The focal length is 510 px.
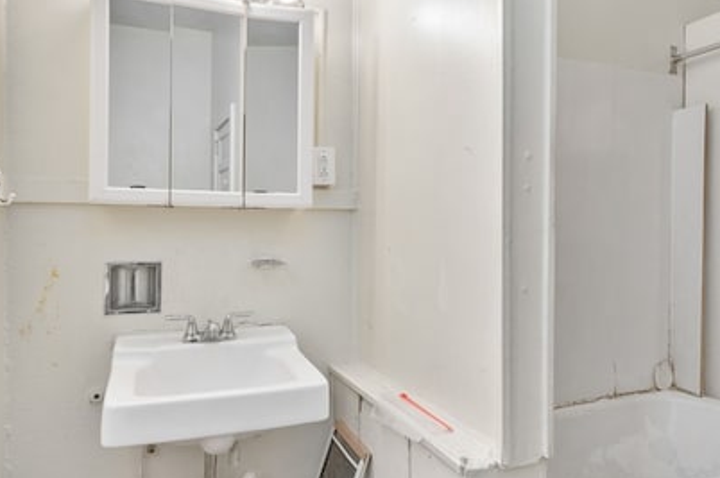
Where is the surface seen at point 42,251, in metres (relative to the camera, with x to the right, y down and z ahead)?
(-0.97, 0.04, 1.56)

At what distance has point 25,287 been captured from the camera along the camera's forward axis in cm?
155

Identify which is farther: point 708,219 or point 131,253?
point 708,219

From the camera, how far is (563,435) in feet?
6.22

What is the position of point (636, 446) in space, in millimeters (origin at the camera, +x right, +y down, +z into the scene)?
(1107, 831, 2031)

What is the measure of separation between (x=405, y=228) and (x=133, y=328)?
942 millimetres

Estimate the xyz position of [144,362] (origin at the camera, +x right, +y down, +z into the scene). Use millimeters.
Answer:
(-639, 366, 1507)

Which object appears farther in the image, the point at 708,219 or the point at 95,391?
the point at 708,219

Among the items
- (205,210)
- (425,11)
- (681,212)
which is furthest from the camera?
(681,212)

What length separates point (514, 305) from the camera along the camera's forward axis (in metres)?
1.13

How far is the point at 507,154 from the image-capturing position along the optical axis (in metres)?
1.12

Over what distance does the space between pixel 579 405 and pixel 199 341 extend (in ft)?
4.80

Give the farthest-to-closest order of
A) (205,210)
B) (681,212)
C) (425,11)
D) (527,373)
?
(681,212), (205,210), (425,11), (527,373)

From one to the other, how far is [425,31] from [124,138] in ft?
3.13

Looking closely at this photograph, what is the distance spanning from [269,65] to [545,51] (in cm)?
93

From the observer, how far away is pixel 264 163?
5.57ft

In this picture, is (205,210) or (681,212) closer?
(205,210)

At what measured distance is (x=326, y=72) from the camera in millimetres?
1866

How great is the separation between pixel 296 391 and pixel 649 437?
1581mm

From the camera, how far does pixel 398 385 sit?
5.29 ft

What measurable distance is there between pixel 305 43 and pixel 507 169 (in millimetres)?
936

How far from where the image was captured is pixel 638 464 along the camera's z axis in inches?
79.3

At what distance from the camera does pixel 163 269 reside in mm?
1685
